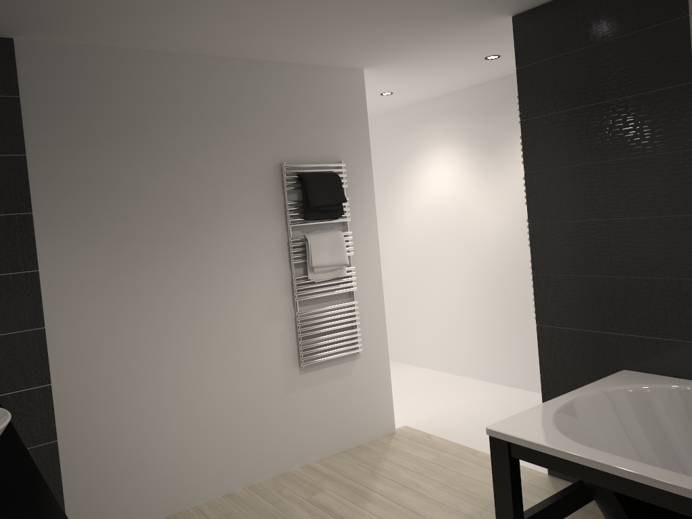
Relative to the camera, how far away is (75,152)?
3.02 meters

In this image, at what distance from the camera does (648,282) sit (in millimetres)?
2762

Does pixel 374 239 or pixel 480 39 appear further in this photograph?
pixel 374 239

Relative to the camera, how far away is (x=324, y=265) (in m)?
3.76

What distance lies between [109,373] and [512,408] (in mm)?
2882

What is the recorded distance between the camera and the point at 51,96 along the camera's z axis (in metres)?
2.96

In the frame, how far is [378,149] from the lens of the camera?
6091 millimetres

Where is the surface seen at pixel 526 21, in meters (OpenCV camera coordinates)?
(0.95, -1.15, 3.15)

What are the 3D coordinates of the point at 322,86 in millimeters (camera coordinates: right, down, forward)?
(-156, -1002, 3906)

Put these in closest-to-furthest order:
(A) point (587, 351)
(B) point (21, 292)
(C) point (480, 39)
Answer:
(B) point (21, 292) < (A) point (587, 351) < (C) point (480, 39)

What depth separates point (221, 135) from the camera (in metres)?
3.48

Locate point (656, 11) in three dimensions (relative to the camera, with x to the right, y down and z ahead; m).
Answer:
(1.36, -1.00, 2.62)

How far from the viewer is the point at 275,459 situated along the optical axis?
143 inches

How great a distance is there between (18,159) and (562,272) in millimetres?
2764

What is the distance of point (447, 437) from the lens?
402 centimetres

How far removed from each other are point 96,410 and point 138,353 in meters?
0.34

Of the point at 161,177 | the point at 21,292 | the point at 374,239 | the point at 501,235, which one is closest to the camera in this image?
the point at 21,292

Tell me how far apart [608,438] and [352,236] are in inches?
79.8

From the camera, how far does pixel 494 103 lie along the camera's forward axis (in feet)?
15.9

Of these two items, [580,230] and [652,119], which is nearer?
[652,119]

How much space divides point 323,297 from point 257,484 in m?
1.18

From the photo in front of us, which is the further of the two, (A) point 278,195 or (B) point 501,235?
(B) point 501,235

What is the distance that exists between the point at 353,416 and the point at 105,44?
2693 mm
